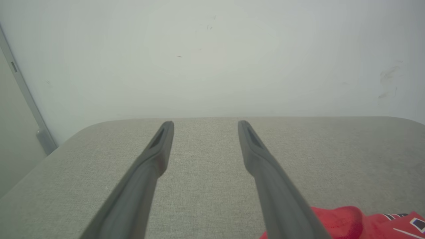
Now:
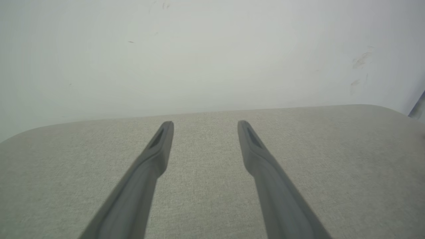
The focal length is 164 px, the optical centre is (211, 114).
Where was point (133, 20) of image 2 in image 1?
[183, 39]
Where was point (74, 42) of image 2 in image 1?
[134, 56]
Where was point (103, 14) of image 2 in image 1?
[159, 34]
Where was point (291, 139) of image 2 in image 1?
[316, 142]
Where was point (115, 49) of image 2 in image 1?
[166, 62]
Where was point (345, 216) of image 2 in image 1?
[358, 202]
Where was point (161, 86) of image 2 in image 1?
[199, 93]
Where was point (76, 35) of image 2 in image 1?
[137, 50]
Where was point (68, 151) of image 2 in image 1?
[136, 139]
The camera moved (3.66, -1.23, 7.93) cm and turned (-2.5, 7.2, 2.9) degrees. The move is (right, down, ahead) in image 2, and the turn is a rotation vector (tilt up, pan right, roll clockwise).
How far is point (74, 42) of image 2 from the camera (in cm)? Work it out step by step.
Same point in image 1: (134, 56)
Lens distortion: too large to triangulate
Depth ≈ 44.2 cm
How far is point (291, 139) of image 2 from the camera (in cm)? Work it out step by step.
Same point in image 1: (316, 142)
Lens distortion: small
Without the rotation = (316, 142) rotated by (2.5, -7.2, -2.9) degrees = (289, 129)
Shift in y = 129 - 139 = -10 px
Pixels from centre = 129 - 114 = 15 px
Depth = (focal length × move down - pixels from centre × move ahead) / shift = (164 × (-1.23) - 15 × 7.93) / (-10) = (-201.72 - 118.95) / (-10) = -320.67 / (-10) = 32.1 cm
